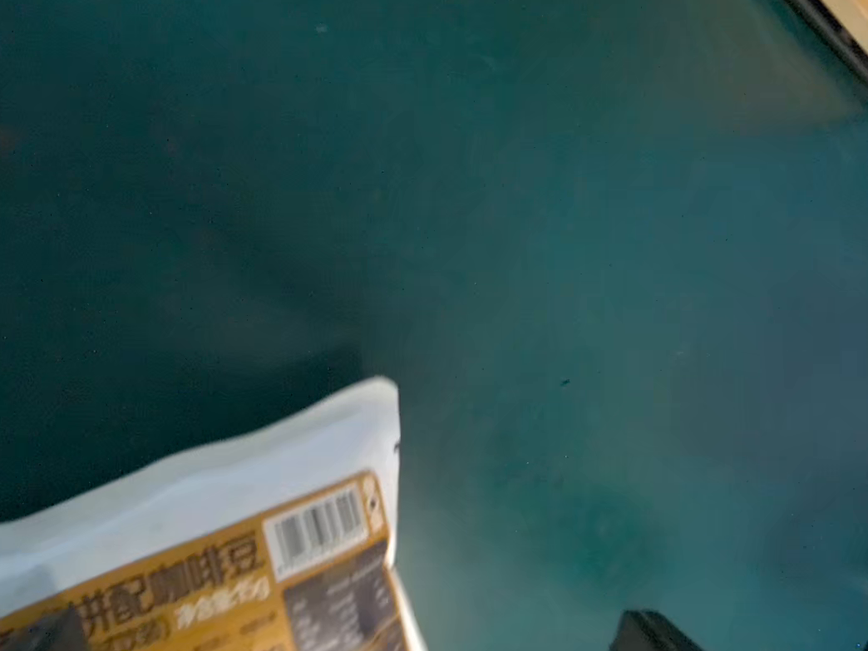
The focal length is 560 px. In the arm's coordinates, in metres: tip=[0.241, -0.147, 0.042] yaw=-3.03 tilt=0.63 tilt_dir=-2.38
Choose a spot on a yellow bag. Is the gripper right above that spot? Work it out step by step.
Yellow bag: at (238, 628)
Going straight down, the gripper lands at: (303, 552)
Error right in the image ≈ -0.013 m
Error up in the image ≈ -0.011 m
Image right, in the arm's axes = (cos(yaw), sin(yaw)) = (cos(-3.03), sin(-3.03)) = (-0.994, -0.111)
Image up, in the arm's axes = (-sin(yaw), cos(yaw)) = (0.111, -0.994)
Move = error right × image right + error up × image up = -0.013 × (-0.994, -0.111) + (-0.011) × (0.111, -0.994) = (0.012, 0.012) m
Goal = tip + move = (0.241, -0.147) + (0.012, 0.012) = (0.253, -0.135) m
Length of the move = √(0.012² + 0.012²) = 0.017 m
Lined up (within 0.02 m)? 0.017 < 0.02, so yes
